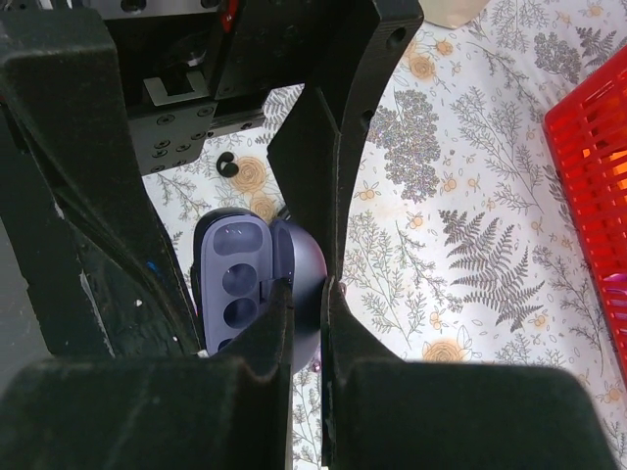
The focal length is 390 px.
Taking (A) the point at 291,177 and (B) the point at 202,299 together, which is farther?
(A) the point at 291,177

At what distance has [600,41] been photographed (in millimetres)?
476

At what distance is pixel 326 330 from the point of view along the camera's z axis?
0.308 feet

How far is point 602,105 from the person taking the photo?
362 mm

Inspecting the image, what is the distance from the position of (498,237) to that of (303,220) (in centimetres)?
32.9

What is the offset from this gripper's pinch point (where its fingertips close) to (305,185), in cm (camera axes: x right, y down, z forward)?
(-0.3, -4.3, 2.3)

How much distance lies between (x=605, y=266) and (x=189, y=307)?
1.477ft

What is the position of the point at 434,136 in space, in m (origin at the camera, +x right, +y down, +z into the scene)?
(0.138, -0.118, 0.440)

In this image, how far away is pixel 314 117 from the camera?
0.150 metres

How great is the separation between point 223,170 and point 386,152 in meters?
0.180

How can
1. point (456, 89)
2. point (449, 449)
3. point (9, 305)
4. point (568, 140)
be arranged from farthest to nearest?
point (456, 89), point (568, 140), point (9, 305), point (449, 449)

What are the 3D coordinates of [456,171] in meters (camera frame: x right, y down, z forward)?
(0.162, -0.077, 0.438)

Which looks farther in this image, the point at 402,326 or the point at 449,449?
the point at 402,326

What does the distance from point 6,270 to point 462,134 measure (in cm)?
50.8

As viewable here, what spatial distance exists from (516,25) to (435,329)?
38.1 cm

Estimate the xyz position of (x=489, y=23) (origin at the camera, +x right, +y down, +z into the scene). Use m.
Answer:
(0.213, -0.262, 0.462)

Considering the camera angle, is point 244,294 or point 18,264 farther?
point 18,264

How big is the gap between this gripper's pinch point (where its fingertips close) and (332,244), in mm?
28

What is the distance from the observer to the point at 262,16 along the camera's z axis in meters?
0.106

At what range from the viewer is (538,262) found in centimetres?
43.5

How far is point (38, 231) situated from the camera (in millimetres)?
388

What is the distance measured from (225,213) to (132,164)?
1.65 inches

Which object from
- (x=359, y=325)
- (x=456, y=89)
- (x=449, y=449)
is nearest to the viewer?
(x=449, y=449)

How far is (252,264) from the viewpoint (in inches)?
5.73

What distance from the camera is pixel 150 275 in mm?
125

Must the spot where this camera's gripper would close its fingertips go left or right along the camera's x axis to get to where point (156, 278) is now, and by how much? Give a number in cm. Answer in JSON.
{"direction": "left", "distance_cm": 5.0}

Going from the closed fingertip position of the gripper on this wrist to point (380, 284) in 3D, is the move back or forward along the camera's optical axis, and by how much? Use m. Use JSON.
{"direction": "forward", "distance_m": 0.266}
